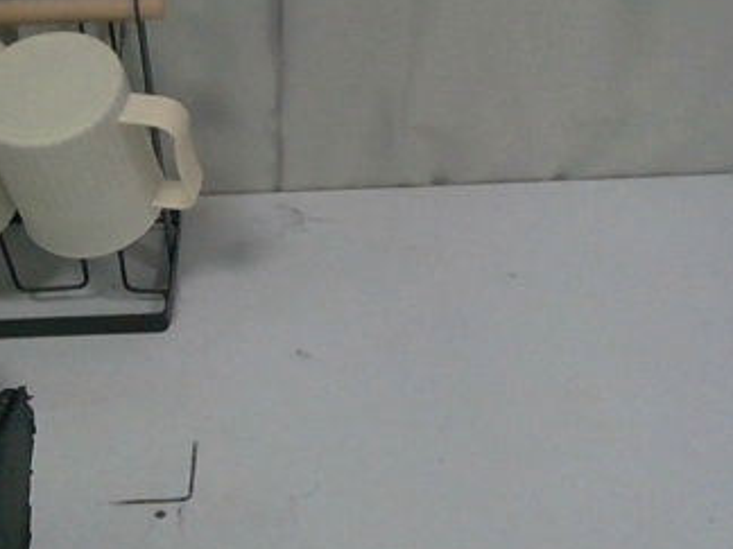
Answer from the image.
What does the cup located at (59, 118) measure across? About 8.9cm
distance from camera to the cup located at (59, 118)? About 42.1cm
